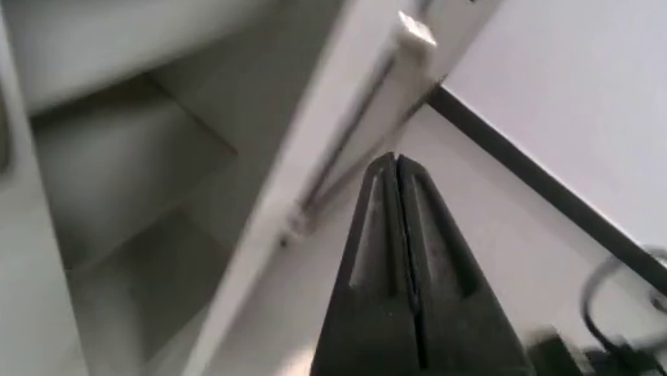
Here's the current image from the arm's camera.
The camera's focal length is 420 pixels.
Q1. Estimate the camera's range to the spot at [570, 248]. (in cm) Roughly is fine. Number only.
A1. 137

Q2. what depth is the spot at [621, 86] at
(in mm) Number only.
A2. 1126

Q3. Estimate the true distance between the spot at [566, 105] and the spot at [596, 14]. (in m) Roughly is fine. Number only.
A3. 0.26

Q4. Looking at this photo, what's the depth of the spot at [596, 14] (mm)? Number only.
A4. 1072

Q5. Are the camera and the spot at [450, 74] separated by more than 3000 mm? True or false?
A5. false

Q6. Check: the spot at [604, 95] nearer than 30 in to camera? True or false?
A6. false

